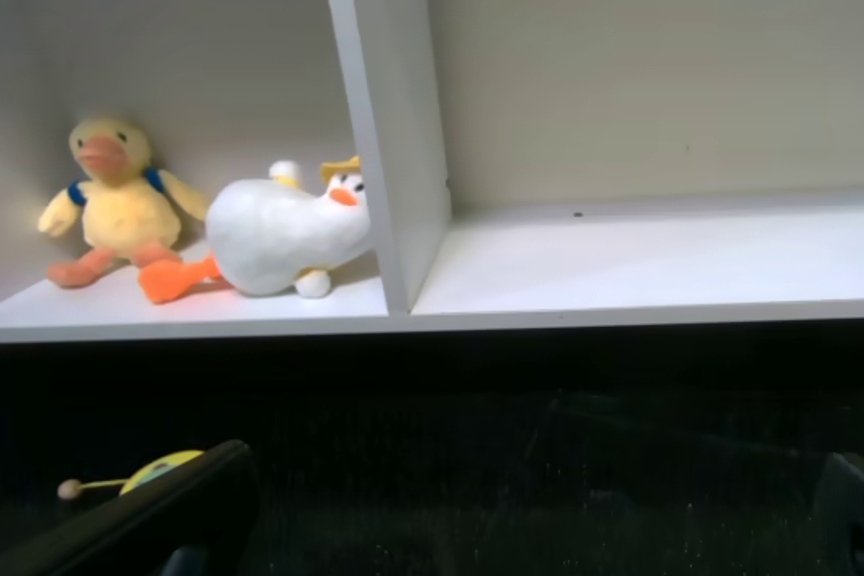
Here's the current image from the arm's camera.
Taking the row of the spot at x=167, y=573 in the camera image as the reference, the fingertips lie above it.
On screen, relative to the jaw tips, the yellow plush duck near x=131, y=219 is higher.
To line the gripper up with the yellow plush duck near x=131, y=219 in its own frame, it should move 30.2 centimetres left and 6.9 centimetres down.
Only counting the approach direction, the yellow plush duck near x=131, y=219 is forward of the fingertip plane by 30.9 centimetres.
